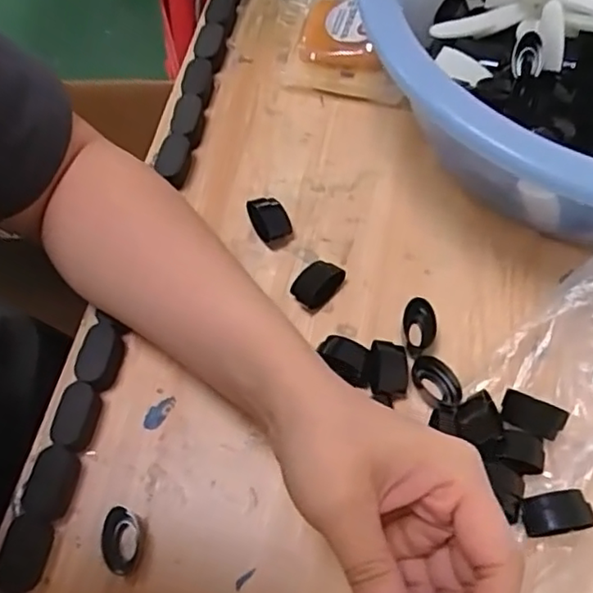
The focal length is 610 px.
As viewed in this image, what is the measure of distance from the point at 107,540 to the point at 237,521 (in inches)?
2.67

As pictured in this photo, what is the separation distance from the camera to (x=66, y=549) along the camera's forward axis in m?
0.314

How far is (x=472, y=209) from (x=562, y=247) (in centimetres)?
6.5

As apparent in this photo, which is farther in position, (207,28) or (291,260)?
(207,28)

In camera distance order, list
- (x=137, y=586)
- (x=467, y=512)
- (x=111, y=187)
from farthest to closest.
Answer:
(x=111, y=187), (x=137, y=586), (x=467, y=512)

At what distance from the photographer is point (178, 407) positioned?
1.159 ft

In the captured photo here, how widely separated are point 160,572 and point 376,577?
0.148 metres

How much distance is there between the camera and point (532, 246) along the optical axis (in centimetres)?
40.3

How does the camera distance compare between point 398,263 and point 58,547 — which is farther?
point 398,263

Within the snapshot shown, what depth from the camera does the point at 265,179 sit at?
43.5 cm

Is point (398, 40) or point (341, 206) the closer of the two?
point (398, 40)

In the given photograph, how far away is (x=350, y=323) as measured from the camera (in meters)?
0.378

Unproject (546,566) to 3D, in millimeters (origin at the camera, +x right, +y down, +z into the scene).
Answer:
(124, 134, 293)

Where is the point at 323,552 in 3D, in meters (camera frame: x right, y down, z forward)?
(0.014, 0.134, 0.308)

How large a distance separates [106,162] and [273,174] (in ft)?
0.414

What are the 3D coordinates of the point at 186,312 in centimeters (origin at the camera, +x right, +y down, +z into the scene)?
(-5.2, 0.8, 28.7)

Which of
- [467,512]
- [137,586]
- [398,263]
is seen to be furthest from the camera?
[398,263]

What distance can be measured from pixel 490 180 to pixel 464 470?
0.693 feet

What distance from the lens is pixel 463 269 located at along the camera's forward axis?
1.308 ft

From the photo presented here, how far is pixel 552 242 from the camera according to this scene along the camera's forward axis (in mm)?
401

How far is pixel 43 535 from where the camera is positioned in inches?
12.16

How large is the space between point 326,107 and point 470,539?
0.350 meters

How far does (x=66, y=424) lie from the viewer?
333 millimetres
